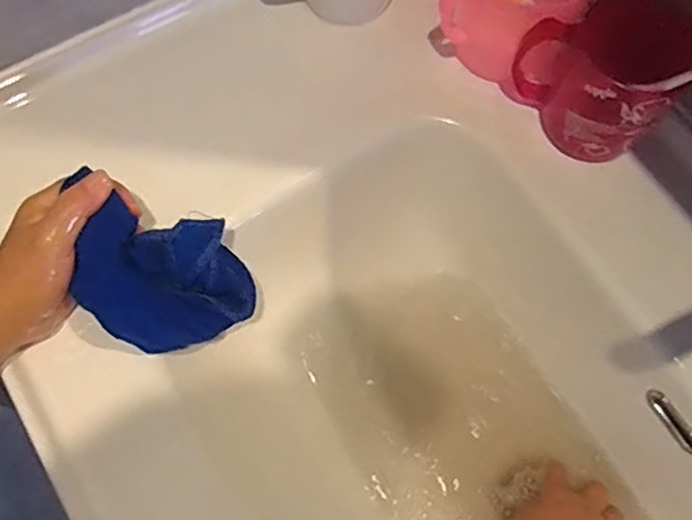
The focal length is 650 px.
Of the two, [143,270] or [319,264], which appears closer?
[143,270]

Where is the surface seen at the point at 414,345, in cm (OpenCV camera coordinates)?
(6.3, 7.9, 59.4)

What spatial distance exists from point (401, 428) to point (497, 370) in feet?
0.370

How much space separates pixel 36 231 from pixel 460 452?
0.379 metres

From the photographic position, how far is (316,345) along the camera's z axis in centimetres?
55.6

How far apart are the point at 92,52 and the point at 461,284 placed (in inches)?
15.32

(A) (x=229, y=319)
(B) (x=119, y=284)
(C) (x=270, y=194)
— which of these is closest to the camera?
(B) (x=119, y=284)

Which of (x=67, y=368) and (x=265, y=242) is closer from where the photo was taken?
(x=67, y=368)

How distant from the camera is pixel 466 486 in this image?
1.781 ft

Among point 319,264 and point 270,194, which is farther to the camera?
point 319,264

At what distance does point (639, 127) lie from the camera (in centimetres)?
45.3

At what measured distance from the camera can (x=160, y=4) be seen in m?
0.528

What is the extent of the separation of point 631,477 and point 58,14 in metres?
0.593

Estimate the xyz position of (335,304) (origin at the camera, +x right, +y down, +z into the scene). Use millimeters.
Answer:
(-9, 40, 576)

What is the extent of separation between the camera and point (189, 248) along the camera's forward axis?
0.423m

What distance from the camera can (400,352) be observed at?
1.928 feet

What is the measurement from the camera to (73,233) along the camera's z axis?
39.5 centimetres

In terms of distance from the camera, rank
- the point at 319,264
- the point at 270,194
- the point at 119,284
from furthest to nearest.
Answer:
1. the point at 319,264
2. the point at 270,194
3. the point at 119,284

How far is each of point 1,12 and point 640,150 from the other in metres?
0.493

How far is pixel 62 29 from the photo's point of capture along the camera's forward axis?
49.9cm

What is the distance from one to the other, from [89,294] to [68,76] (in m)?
0.210

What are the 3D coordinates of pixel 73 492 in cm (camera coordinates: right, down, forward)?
(-17.1, 14.6, 40.5)

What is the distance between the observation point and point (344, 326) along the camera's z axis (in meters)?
0.574
